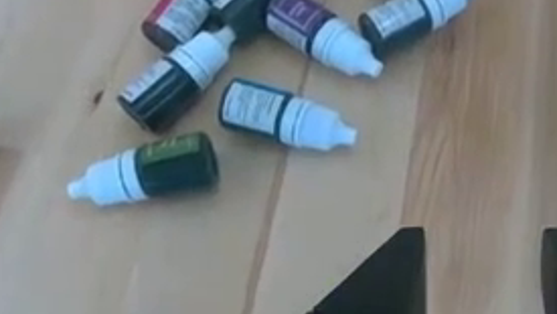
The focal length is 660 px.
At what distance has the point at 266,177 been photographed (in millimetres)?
243

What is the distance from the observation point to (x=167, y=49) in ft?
0.87

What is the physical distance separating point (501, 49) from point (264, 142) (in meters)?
0.10

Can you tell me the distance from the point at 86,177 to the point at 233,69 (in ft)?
0.22

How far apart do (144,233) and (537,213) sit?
0.449ft

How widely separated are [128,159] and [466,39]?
0.13 meters

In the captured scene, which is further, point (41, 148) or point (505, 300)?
point (41, 148)

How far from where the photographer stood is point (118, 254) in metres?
0.24

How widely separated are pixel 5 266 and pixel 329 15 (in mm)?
141

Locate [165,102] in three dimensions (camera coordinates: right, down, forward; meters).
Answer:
(-0.039, -0.020, 0.246)

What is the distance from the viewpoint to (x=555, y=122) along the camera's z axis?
232 millimetres

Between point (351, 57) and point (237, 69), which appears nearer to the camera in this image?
point (351, 57)

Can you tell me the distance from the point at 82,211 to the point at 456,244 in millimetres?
132

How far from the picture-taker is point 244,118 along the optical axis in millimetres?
237

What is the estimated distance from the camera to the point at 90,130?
0.26 metres

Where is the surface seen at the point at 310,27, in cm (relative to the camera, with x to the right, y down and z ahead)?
(1.2, -4.8, 24.7)

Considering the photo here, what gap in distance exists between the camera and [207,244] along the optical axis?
0.24 m

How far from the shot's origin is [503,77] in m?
0.24

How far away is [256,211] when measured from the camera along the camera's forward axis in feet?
0.78

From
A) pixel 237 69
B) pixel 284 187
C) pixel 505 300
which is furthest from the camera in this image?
pixel 237 69

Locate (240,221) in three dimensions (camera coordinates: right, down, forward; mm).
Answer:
(-12, 22, 238)

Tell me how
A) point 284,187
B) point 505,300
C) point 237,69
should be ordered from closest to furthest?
point 505,300, point 284,187, point 237,69

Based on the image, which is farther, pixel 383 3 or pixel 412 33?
pixel 383 3
